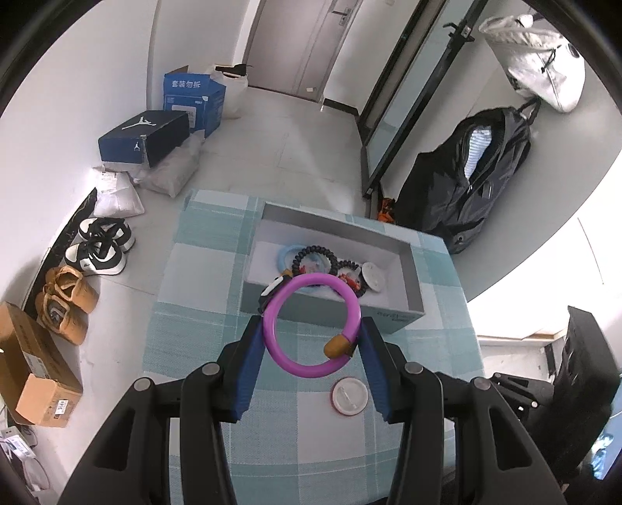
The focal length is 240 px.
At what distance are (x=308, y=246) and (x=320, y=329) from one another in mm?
95

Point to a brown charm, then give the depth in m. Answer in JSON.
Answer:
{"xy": [337, 347], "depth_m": 0.109}

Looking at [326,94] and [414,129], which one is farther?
[326,94]

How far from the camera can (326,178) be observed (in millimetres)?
1174

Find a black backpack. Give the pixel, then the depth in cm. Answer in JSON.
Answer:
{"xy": [467, 183], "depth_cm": 41.1}

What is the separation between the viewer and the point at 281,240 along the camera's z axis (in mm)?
276

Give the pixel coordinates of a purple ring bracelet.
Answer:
(307, 369)

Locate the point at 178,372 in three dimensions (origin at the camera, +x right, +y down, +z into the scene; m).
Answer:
(-0.119, 0.097, 0.176)

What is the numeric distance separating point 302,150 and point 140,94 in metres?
0.954

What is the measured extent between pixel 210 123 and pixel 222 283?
1.220m

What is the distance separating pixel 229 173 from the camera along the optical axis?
38.53 inches

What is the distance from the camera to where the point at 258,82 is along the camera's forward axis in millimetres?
1803

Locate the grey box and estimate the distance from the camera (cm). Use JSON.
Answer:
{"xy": [331, 222], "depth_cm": 25.7}

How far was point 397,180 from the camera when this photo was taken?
3.163ft

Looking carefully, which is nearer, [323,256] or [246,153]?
[323,256]

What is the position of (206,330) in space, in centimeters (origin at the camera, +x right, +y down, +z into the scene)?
(-10.0, 6.3, 20.7)

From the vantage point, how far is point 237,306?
231 millimetres

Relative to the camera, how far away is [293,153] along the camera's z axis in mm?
1231

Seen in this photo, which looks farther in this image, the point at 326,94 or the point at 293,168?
the point at 326,94

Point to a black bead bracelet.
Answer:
(315, 251)

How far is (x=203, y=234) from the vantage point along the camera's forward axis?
0.863ft

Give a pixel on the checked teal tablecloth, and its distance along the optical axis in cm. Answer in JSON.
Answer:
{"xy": [202, 272], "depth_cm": 23.7}

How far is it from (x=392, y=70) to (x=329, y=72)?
633 millimetres
